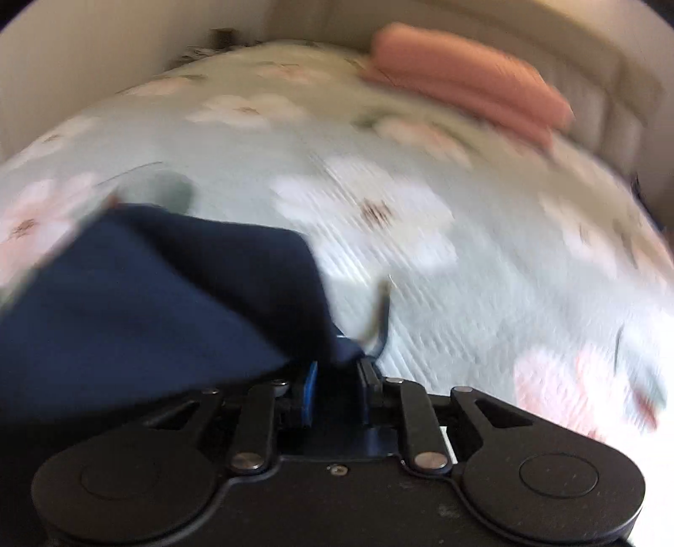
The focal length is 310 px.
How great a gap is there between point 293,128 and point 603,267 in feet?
1.79

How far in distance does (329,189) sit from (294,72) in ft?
2.03

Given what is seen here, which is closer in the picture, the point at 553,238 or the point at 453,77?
the point at 553,238

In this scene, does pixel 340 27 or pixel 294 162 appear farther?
pixel 340 27

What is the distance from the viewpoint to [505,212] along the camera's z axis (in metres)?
0.38

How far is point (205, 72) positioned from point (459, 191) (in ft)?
2.45

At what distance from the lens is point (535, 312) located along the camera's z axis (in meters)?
0.27

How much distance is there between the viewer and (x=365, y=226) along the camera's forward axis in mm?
298

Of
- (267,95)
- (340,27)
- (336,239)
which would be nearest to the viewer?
(336,239)

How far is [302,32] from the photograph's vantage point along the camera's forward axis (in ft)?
3.42

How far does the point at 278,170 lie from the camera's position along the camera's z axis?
0.34m

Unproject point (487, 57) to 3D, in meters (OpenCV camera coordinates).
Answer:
(0.445, -0.712, 0.659)

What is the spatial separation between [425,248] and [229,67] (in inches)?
32.13

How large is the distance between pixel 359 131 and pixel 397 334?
1.231ft

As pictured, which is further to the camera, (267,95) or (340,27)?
(340,27)

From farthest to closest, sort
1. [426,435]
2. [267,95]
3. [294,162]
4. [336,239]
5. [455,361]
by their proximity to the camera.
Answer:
[267,95] > [294,162] > [336,239] > [455,361] > [426,435]

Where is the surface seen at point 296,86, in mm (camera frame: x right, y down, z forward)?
(-99, -473, 592)

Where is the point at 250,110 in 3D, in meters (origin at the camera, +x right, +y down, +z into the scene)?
(-0.156, -0.321, 0.460)

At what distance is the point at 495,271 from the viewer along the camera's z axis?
0.29 meters

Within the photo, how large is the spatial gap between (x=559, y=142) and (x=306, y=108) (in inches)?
40.65

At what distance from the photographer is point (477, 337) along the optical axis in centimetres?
23.7

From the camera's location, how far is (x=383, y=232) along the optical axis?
29.7 centimetres

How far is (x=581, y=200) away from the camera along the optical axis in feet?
1.74
